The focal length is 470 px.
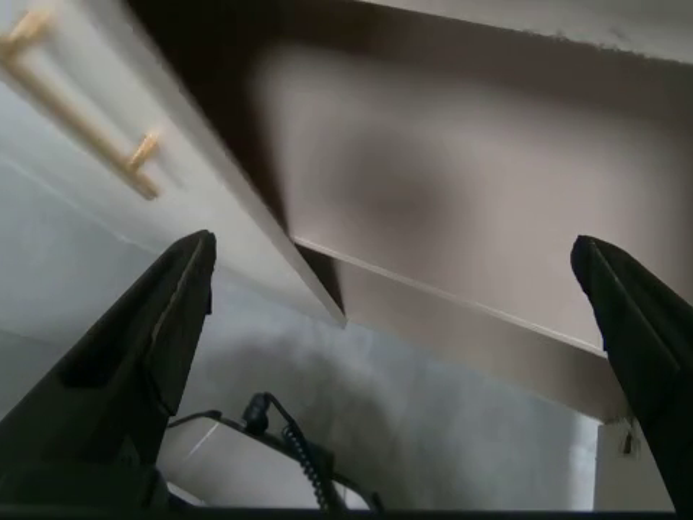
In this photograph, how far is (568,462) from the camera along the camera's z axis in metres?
0.67

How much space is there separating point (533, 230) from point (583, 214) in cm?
4.7

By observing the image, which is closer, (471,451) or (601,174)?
(601,174)

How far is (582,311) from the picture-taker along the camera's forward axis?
38.7cm

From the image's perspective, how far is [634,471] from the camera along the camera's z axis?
19.18 inches

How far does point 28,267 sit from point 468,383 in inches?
26.40

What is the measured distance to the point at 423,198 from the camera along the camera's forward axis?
0.45 meters

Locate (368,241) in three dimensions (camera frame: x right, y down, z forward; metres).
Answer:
(0.022, -0.017, 0.441)

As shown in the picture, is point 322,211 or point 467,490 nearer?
point 322,211

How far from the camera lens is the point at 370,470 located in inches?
29.00

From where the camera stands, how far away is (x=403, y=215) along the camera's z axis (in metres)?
0.44

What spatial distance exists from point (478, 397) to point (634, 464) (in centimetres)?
25.2

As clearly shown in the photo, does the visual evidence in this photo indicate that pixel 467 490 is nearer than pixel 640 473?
No

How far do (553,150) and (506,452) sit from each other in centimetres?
46.7

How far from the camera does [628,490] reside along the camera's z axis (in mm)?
490

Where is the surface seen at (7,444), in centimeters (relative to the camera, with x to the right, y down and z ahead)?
(-4.9, 2.7, 6.9)

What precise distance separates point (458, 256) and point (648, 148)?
0.20m

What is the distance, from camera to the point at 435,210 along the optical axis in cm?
44.1

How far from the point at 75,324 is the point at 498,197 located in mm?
703

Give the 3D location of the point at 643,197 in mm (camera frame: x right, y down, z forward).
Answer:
(263, -56, 405)

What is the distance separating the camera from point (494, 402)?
712 mm
